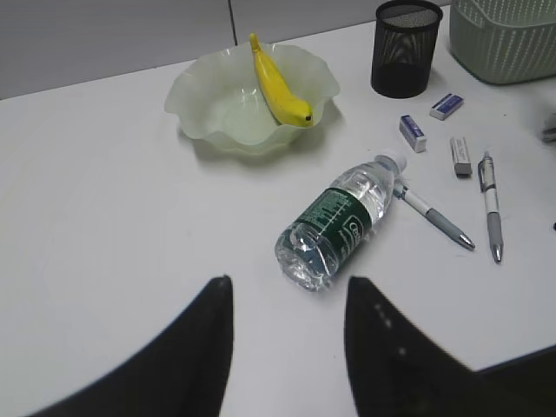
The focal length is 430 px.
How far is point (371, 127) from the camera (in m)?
0.548
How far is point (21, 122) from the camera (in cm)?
62.1
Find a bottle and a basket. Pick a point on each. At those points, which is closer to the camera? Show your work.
Bottle: pixel (321, 239), depth: about 36.9 cm
Basket: pixel (502, 39), depth: about 52.7 cm
Compare the depths: 36.9 < 52.7
Closer: bottle
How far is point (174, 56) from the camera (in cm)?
68.8
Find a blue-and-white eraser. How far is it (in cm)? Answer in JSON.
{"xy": [453, 102], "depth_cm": 54.9}
